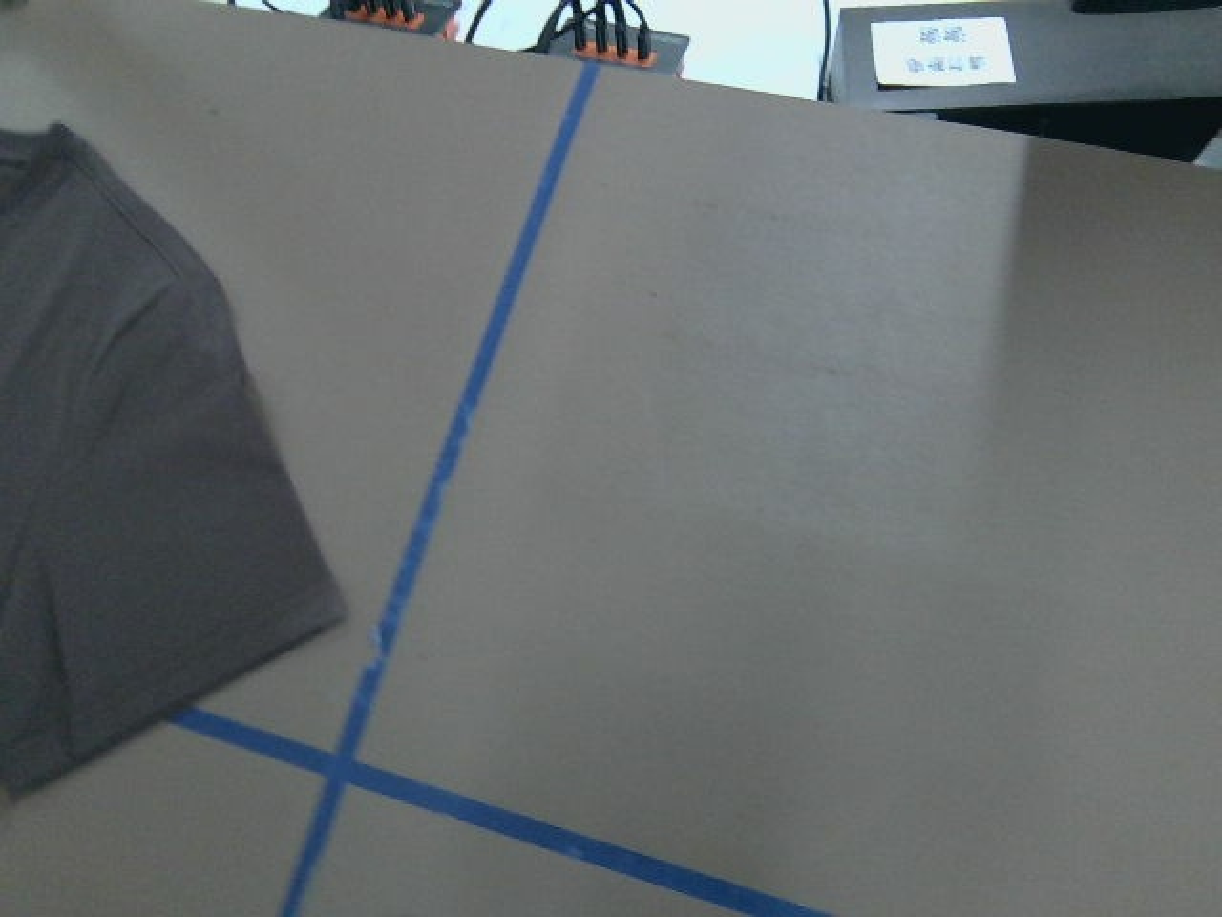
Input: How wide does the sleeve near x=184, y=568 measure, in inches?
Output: 5.1 inches.
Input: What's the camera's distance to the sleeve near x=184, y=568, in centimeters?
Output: 43.8 centimeters.
